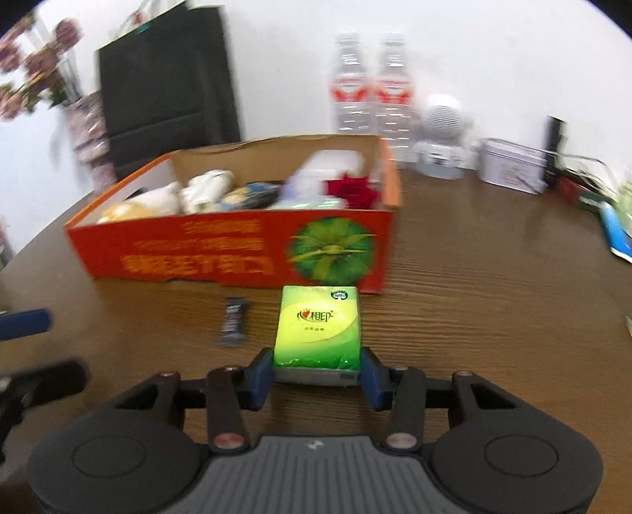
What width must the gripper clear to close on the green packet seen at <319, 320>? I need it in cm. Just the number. 4.3
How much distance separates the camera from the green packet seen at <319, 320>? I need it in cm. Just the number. 15.6
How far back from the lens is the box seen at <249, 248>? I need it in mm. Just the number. 206
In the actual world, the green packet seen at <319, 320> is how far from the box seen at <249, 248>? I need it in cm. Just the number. 8.4
